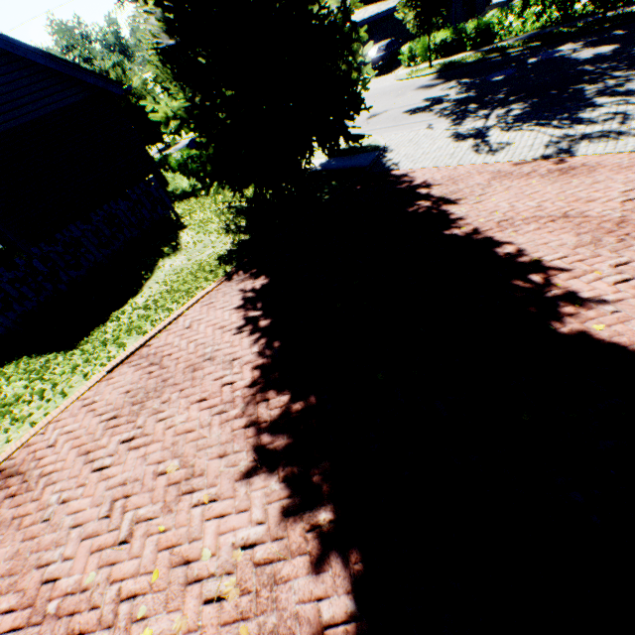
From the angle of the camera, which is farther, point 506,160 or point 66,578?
point 506,160

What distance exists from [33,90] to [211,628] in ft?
45.2

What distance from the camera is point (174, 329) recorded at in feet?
20.9

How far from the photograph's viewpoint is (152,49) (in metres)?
15.4

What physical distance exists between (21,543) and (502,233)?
8383mm

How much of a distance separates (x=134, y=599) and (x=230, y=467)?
4.35 ft

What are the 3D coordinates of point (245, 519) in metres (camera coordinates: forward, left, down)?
(3.17, 0.72, 2.01)

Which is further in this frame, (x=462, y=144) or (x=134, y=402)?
(x=462, y=144)

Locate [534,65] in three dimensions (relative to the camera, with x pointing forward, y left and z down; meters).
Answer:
(13.62, -9.30, -10.79)

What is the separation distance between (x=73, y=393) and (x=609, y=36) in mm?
22351

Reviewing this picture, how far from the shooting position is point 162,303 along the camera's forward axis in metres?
7.44

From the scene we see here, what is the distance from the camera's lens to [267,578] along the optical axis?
274cm

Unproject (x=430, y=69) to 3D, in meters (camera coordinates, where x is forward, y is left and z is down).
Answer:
(19.27, -6.83, -15.02)

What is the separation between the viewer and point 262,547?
294cm

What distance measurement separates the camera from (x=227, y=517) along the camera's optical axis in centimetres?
323

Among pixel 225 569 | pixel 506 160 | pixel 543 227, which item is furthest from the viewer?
pixel 506 160

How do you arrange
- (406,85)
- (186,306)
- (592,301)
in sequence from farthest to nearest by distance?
(406,85)
(186,306)
(592,301)

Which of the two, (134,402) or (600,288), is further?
(134,402)

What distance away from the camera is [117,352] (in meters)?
6.41

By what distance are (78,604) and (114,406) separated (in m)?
2.62

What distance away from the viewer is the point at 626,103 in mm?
8648

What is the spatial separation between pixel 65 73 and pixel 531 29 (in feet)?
76.6

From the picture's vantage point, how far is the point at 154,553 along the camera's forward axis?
317 cm
